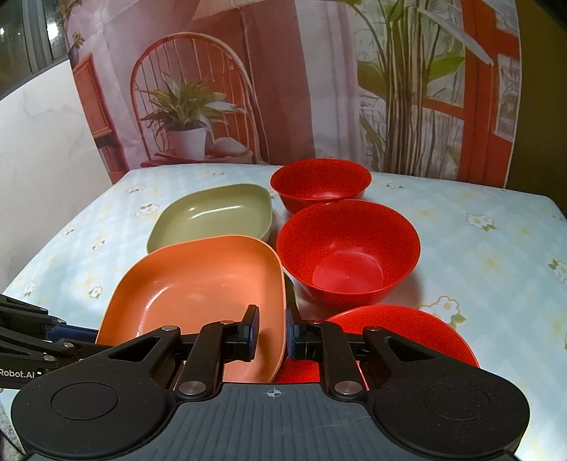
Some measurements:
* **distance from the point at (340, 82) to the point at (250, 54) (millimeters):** 183
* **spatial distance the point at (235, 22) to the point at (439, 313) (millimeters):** 566
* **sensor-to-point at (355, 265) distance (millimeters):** 244
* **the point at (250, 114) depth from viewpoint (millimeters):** 513
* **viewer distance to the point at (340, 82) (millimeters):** 392
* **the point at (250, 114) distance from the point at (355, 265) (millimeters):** 422
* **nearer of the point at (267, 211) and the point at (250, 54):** point at (267, 211)
